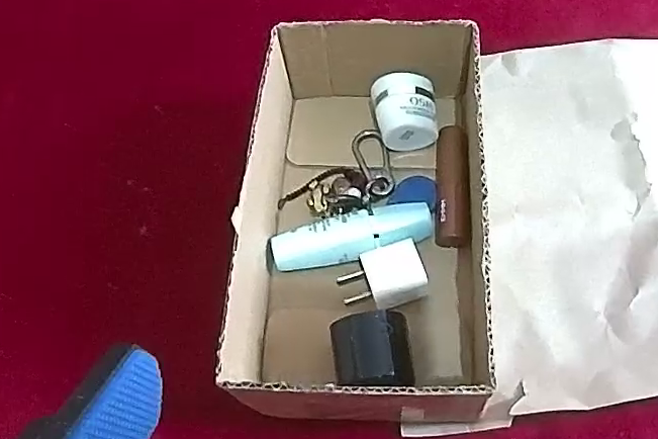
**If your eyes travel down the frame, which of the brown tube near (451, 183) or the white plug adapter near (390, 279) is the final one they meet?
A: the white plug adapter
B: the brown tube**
A

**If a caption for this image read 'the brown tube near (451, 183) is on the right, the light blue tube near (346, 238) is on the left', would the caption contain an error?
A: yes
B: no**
B

